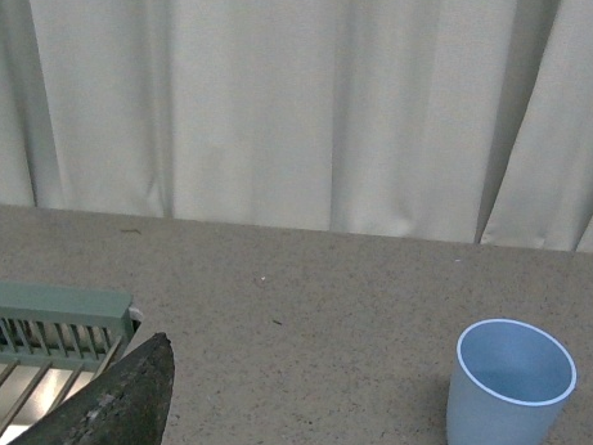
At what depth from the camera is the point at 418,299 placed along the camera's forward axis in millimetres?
549

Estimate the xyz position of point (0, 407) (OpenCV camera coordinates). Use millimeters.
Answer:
(-255, 160, 451)

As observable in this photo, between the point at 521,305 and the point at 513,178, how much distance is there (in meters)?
0.15

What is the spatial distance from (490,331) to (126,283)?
384mm

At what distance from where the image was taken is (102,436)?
0.244ft

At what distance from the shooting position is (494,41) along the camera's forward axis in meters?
0.52

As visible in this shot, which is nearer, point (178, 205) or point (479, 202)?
point (479, 202)

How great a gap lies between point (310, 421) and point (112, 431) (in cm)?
35.9

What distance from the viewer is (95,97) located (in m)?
0.61

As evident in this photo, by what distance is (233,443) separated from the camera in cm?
39.1

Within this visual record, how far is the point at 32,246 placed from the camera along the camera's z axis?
0.62 m

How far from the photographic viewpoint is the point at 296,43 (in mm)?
551

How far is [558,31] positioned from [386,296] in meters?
0.32

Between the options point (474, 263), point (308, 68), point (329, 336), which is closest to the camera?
point (329, 336)

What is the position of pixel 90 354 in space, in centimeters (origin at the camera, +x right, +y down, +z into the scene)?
(-19.8, 12.7, 50.1)

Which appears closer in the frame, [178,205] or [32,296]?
[32,296]

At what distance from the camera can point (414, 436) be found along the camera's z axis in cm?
39.5
